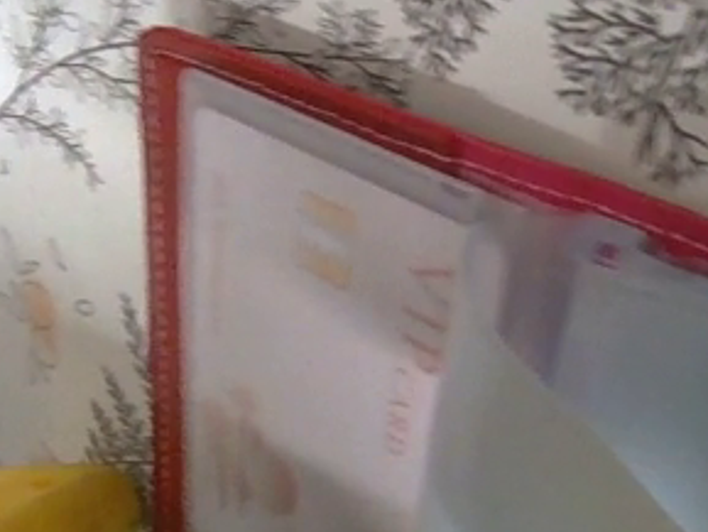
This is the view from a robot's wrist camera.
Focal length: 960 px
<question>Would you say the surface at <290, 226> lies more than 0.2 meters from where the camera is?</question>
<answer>no</answer>
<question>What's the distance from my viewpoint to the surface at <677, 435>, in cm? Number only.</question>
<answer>10.1</answer>
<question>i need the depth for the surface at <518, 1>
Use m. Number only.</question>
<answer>0.107</answer>
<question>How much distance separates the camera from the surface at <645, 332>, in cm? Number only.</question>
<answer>10.1</answer>
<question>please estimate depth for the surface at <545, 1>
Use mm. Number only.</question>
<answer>105</answer>
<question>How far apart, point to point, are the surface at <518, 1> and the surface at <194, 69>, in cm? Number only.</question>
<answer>5.9</answer>
